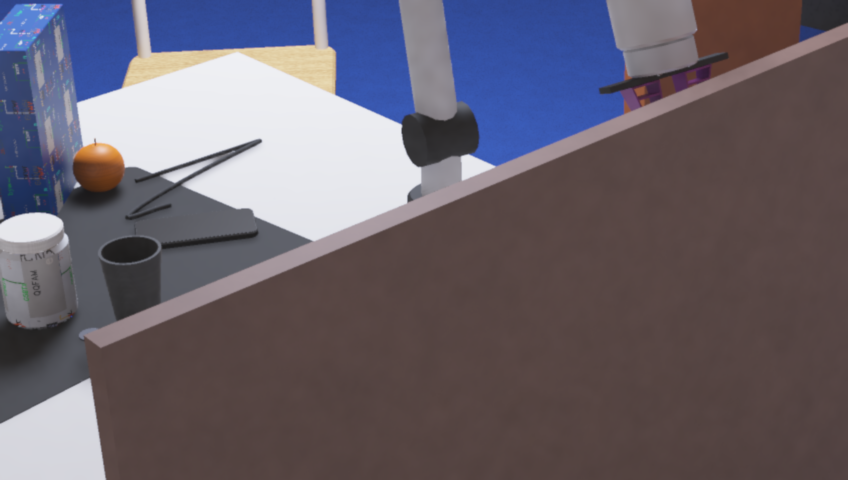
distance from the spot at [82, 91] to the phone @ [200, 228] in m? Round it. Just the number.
2.8

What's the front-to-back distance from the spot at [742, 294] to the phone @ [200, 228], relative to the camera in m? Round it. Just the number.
0.5

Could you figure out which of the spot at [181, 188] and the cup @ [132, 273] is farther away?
spot at [181, 188]

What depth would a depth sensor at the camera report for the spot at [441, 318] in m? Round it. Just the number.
1.2

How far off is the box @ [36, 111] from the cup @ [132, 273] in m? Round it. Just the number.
0.3

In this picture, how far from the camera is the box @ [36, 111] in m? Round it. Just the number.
1.9

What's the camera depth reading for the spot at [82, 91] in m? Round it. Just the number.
4.6

